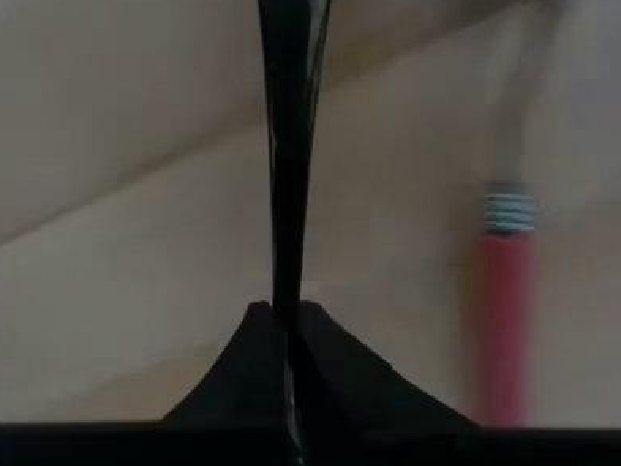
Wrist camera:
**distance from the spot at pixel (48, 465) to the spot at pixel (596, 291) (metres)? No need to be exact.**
Roughly 0.14 metres.

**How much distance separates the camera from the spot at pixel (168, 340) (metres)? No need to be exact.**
Roughly 0.14 metres.

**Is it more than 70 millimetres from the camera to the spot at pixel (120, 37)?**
Yes.

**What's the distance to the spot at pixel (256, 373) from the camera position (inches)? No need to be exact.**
Roughly 3 inches.

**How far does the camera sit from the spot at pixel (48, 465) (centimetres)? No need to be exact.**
Roughly 3 centimetres.

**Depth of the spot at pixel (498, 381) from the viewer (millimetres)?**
Roughly 149 millimetres.

